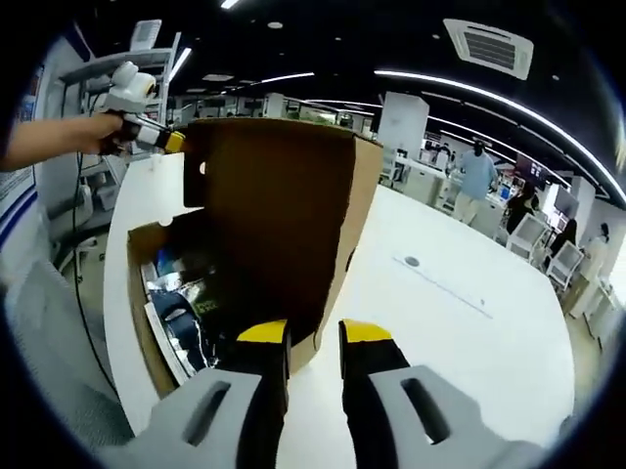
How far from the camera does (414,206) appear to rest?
0.84m

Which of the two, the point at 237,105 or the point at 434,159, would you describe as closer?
the point at 434,159

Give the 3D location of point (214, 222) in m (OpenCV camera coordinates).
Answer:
(-0.162, -0.014, 0.309)

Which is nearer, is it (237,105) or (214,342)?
(214,342)

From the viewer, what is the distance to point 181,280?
21.4cm

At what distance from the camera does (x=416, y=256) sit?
1.547ft

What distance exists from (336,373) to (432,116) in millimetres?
6612

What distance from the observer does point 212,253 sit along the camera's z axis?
0.957 ft

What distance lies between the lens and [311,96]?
533.3 cm

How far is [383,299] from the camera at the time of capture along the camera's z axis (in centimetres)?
33.3

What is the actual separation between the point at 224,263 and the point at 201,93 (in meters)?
6.94

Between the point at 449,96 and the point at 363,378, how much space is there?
549.9 cm

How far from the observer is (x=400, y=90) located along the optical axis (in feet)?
13.71

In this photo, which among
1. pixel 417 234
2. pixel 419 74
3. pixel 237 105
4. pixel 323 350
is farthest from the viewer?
pixel 237 105

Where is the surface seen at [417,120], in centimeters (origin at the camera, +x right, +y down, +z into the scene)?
(272.9, -292.2, 440.0)

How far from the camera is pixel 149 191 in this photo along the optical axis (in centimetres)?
58.2

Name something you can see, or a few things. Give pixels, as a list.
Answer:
- shoe box (142,322)

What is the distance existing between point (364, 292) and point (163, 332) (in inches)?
12.16
